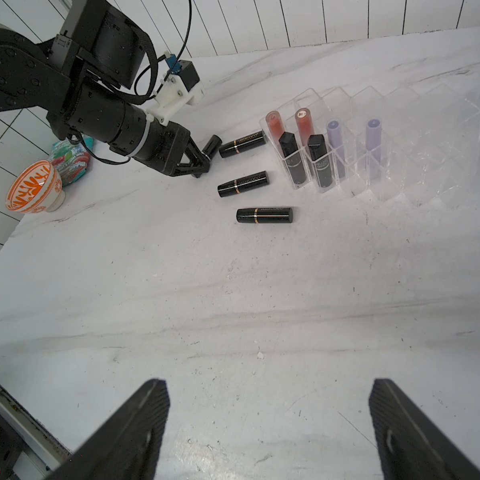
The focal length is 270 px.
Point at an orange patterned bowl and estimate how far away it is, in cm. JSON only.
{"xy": [43, 194], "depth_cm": 52.4}
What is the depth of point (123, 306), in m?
0.406
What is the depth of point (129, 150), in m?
0.346
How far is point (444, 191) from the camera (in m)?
0.320
